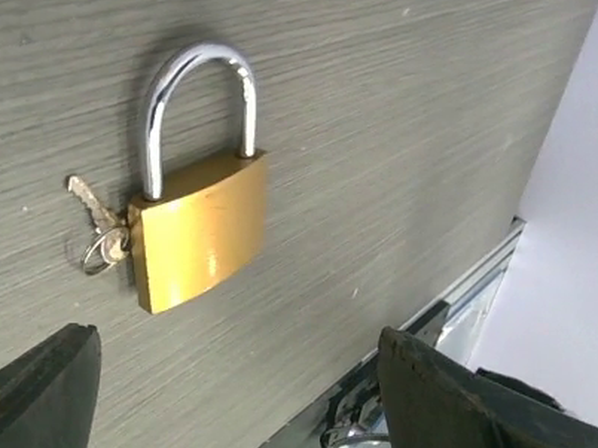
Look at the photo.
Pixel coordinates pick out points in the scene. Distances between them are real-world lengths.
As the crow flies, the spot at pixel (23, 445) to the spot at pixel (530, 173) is 67 centimetres.
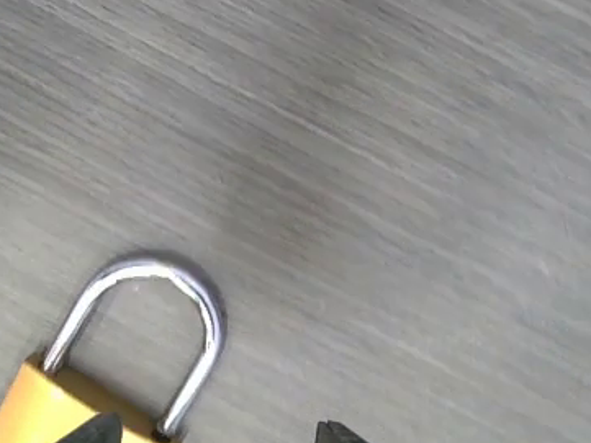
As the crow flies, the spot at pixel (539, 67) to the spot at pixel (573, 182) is 4 centimetres.
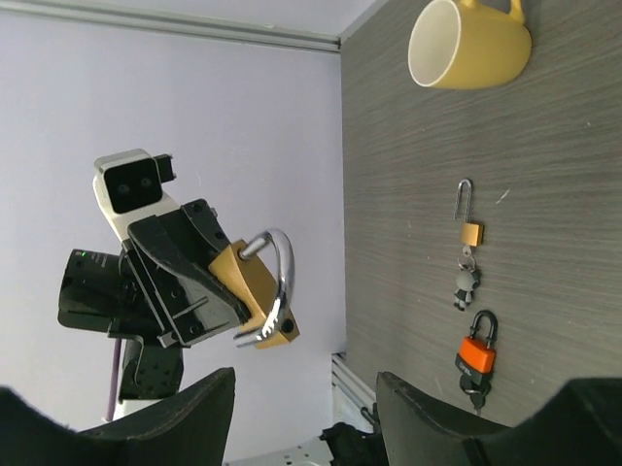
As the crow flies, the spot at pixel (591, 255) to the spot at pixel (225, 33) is 69 centimetres.
